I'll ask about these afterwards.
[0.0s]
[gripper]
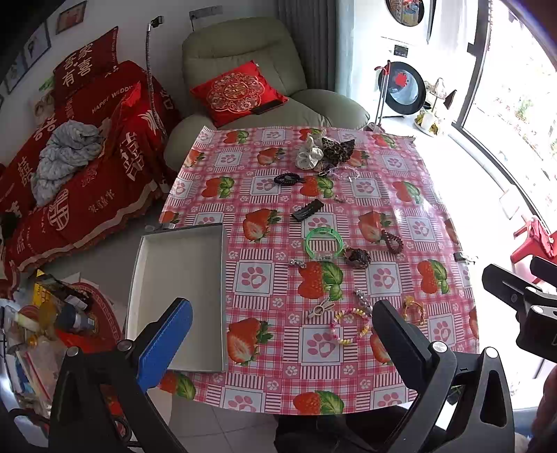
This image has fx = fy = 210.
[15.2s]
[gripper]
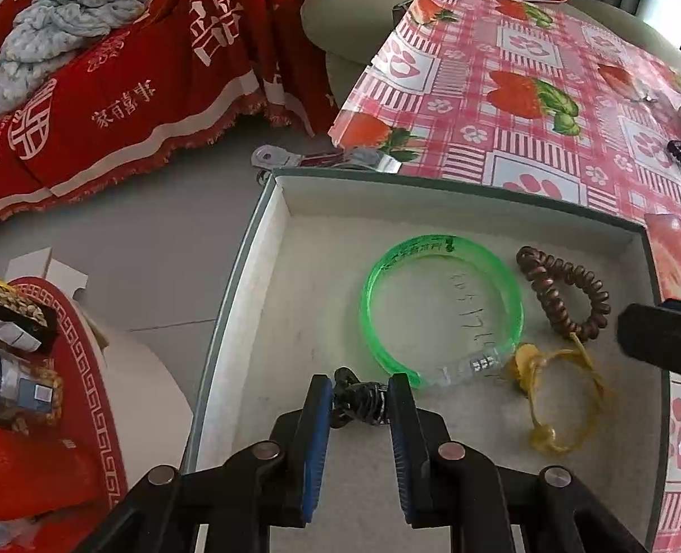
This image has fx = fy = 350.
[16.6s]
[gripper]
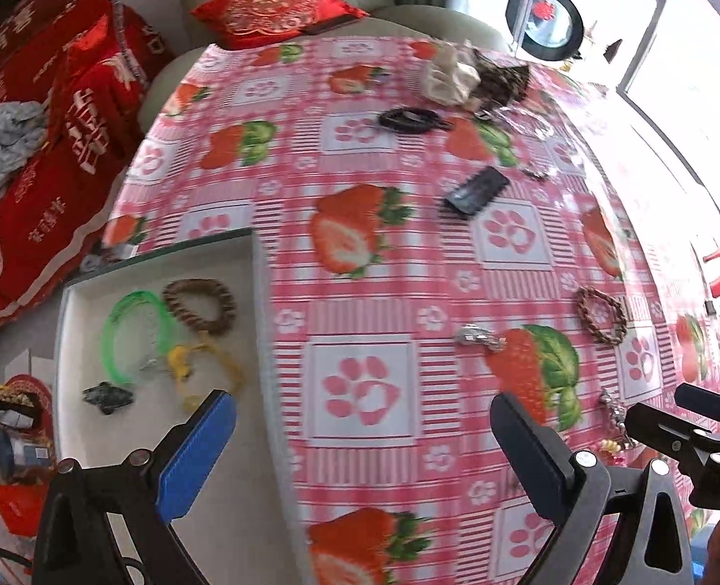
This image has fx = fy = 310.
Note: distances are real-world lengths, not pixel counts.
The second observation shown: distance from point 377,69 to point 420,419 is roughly 0.258 m
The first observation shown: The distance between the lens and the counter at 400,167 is 0.550 m.
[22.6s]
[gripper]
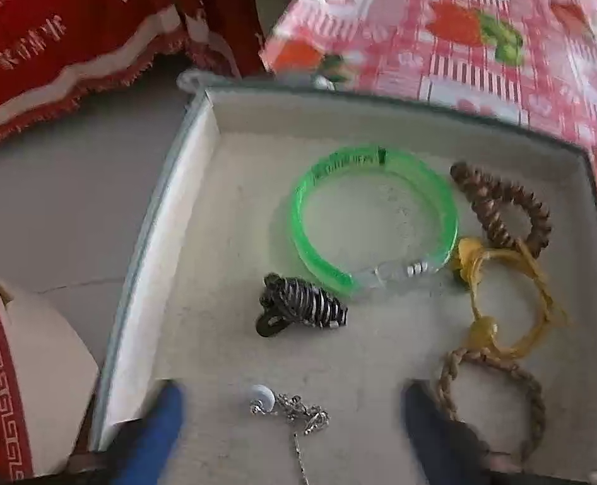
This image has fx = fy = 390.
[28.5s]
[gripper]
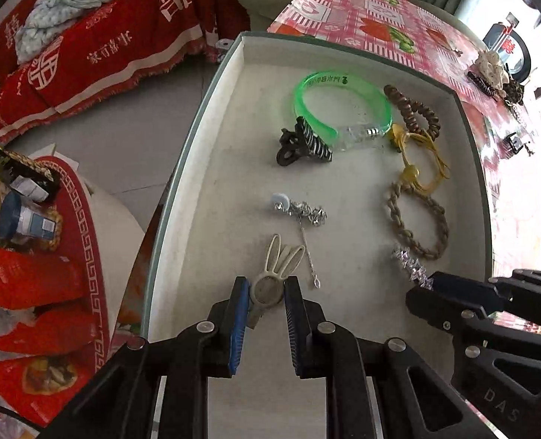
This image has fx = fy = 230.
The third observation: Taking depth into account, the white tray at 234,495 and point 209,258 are 0.167 m apart.
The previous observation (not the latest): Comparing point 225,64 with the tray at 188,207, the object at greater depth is point 225,64.
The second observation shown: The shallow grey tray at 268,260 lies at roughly 0.175 m from the camera.
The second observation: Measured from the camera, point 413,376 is 0.138 m away.
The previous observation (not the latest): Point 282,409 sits 0.146 m from the camera.
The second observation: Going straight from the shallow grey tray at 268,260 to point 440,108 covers 0.174 m.
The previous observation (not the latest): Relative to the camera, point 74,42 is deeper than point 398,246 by 0.541 m.
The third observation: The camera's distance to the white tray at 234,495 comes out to 0.154 m.
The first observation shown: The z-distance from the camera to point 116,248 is 1.090 m.
